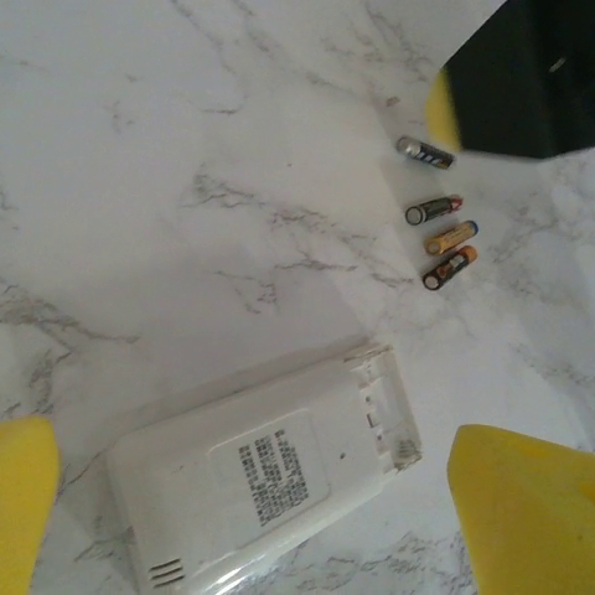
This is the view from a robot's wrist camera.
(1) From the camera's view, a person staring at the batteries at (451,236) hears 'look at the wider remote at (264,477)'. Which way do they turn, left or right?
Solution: left
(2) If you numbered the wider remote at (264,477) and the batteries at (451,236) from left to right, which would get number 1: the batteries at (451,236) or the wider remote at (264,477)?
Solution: the wider remote
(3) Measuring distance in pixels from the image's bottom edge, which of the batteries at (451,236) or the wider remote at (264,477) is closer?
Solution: the wider remote
